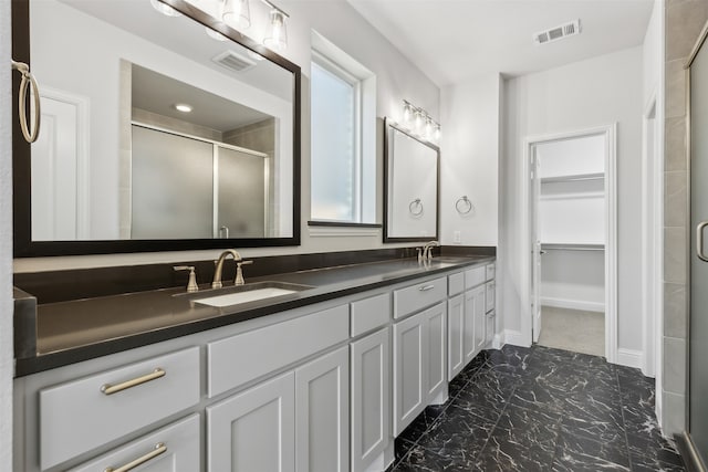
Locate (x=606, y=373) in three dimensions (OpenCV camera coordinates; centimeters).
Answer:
(200, 108, 272)

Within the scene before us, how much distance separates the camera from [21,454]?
62 cm

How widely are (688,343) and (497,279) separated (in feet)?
5.36

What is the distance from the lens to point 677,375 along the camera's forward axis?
1.83 metres

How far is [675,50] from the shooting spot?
73.5 inches

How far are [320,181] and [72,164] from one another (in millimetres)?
1347

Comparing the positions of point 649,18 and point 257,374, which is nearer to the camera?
point 257,374

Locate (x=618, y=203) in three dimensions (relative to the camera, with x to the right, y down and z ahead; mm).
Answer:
(2266, -274, 2945)

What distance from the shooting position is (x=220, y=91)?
5.22ft

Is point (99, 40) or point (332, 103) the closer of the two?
point (99, 40)

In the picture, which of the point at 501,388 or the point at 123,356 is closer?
the point at 123,356

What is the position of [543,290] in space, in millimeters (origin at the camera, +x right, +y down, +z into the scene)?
(2754, 787, 5000)

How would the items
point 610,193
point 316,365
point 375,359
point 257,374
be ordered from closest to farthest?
point 257,374, point 316,365, point 375,359, point 610,193

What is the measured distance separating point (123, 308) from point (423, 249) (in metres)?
2.51

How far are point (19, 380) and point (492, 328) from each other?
3.23 m

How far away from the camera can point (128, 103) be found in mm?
1271

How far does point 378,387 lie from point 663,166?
6.42 feet

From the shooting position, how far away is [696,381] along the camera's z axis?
1642 mm

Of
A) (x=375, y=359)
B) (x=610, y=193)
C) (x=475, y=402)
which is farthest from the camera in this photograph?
(x=610, y=193)

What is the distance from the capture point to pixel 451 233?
3504mm

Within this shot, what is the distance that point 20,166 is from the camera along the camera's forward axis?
1030 millimetres

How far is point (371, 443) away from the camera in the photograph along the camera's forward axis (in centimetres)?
151

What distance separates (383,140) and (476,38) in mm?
1117
